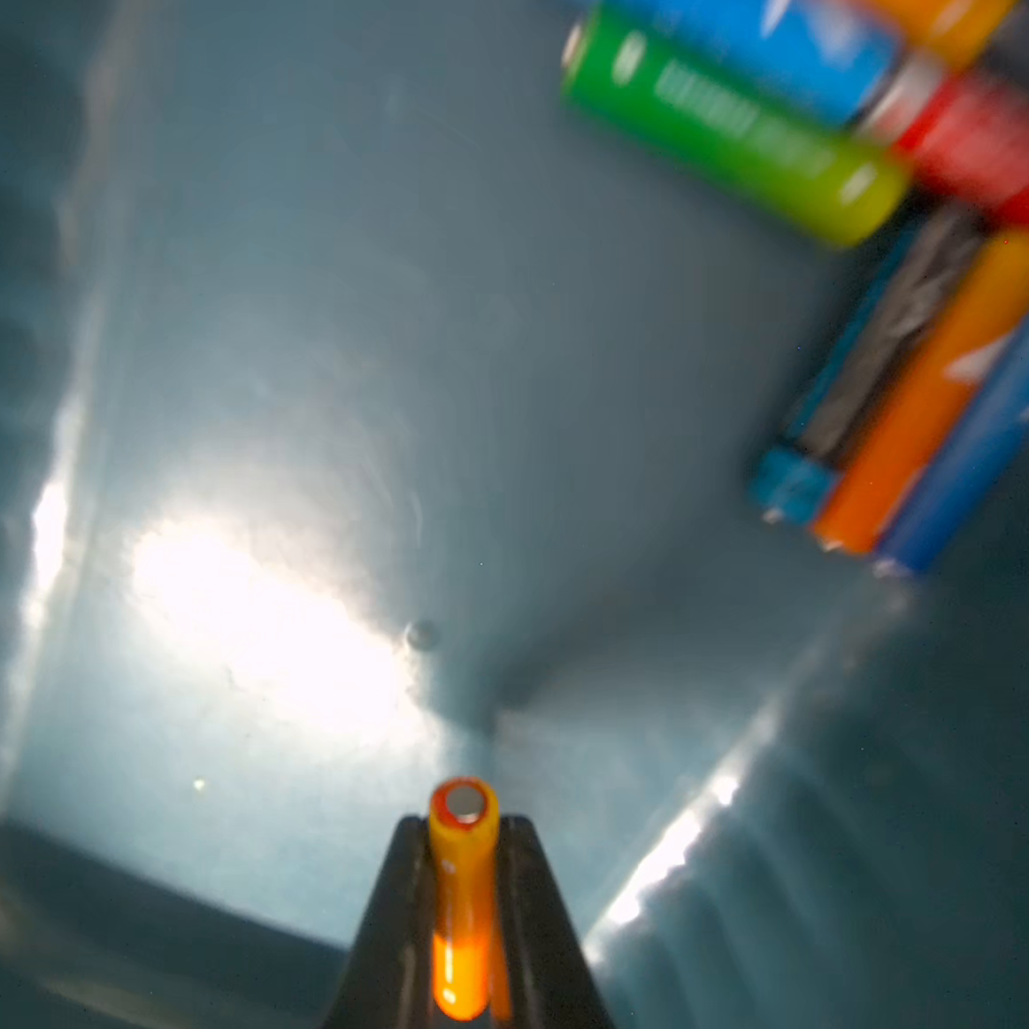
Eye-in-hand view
(1) Depth of the red battery at 992,149 from the viewer? (Unit: millimetres) Leave out the unit.
Solution: 71
(2) Please, the length of the green battery at 827,179? (Unit: millimetres) Leave out the unit.
Solution: 46
(3) Checking: how far is the orange battery at 939,382 from my camera right now? (Unit: millimetres) Leave out the unit.
Solution: 81
